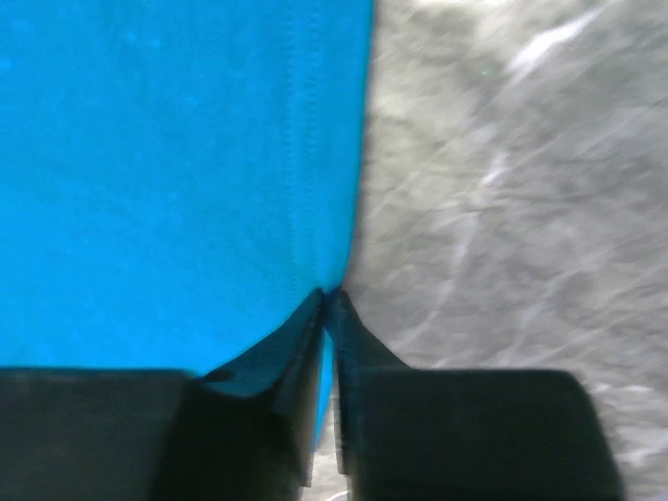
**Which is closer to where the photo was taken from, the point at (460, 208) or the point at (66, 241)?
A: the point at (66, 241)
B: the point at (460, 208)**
B

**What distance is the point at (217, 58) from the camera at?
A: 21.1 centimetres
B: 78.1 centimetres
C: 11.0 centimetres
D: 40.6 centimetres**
C

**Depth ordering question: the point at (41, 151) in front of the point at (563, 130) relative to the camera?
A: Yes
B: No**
B

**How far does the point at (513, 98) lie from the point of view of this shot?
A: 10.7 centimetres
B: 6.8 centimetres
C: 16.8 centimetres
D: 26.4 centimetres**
A

